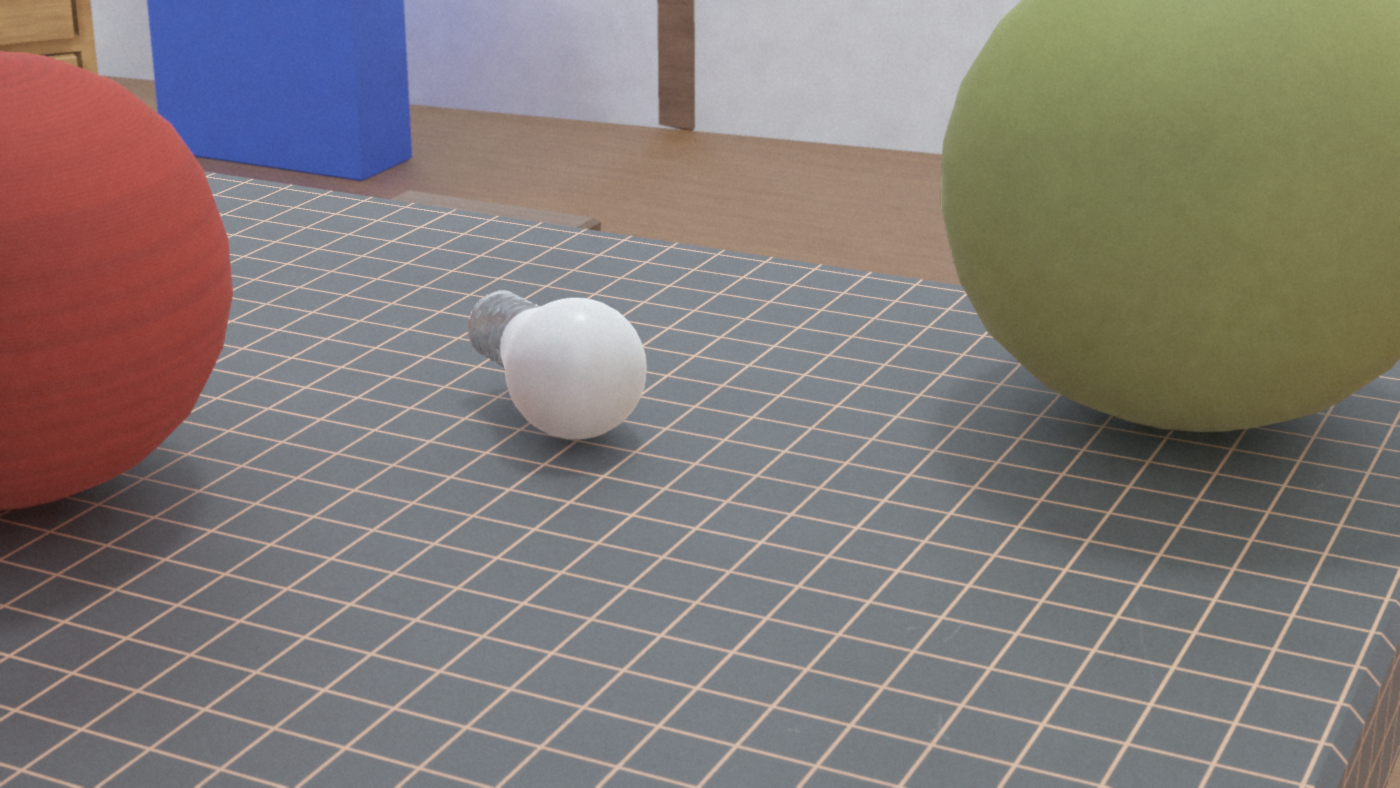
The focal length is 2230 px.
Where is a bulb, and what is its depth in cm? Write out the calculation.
Position in the image: (562, 361)
Opposite edges: (548, 433), (561, 300)
Size in the image = √((561 − 548)² + (433 − 300)²) = 134 px
True size ≈ 2.1 cm
Distance = focal length × true size ÷ size in the image = 2230 × 2.1 ÷ 134 = 34.9 cm
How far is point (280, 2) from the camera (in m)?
2.896
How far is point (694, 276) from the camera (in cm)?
43.3
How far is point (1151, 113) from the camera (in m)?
0.319
